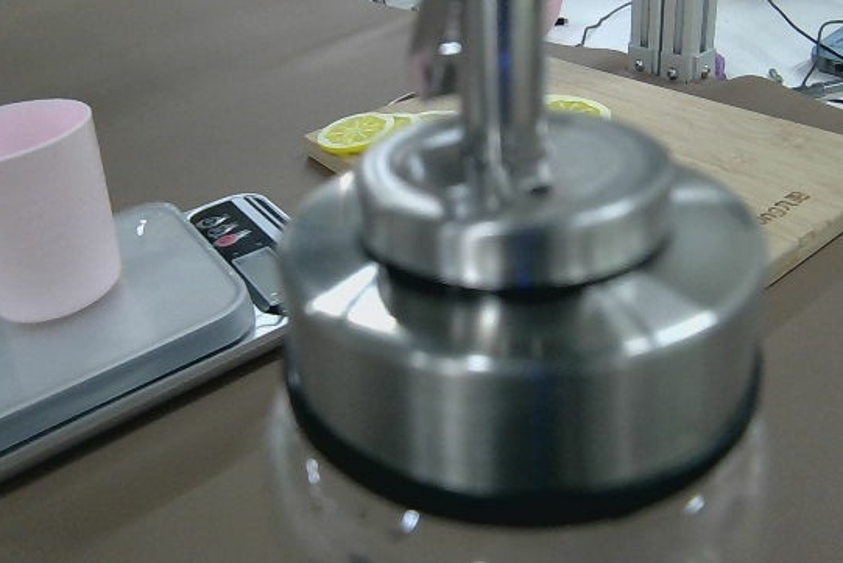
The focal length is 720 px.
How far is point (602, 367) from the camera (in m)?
0.184
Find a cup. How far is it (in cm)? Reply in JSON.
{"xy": [22, 206], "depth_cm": 28.9}
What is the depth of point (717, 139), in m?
0.465
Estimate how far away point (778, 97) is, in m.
0.535
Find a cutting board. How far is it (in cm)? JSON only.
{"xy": [804, 180], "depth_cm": 40.8}
